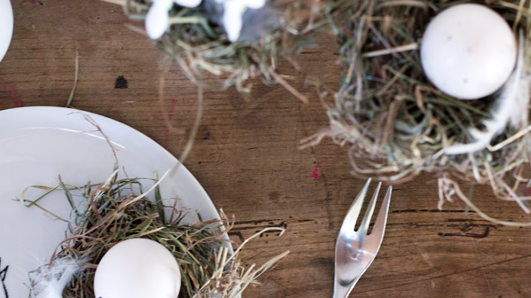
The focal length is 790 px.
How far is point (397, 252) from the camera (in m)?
0.462
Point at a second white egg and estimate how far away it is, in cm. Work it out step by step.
Position in the image: (468, 50)
Endpoints: (420, 55), (516, 46)
Size in pixels = sqrt((516 - 420)^2 + (55 - 46)^2) = 96 px
Physical size: about 4.1 cm
Depth = focal length * physical size / size in pixels = 790 * 4.1 / 96 = 33.7 cm
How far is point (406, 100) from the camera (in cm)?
36.2
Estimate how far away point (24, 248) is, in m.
0.460
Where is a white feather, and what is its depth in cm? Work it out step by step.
Position in the image: (502, 109)
Endpoints: (471, 152), (523, 43)
Size in pixels = sqrt((523 - 471)^2 + (152 - 43)^2) = 121 px
Physical size: about 5.3 cm
Depth = focal length * physical size / size in pixels = 790 * 5.3 / 121 = 34.6 cm
